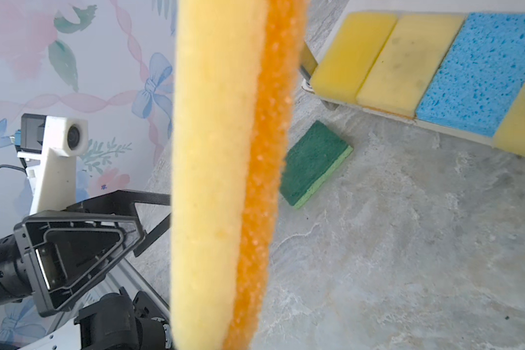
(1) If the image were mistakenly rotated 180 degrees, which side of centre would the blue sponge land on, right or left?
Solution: left
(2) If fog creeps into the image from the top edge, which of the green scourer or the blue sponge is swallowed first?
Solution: the blue sponge
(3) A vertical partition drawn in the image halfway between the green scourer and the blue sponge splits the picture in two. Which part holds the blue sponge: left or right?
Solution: right
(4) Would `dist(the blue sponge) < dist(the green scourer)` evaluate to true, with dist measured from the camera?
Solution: yes
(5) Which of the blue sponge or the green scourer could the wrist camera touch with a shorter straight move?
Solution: the blue sponge
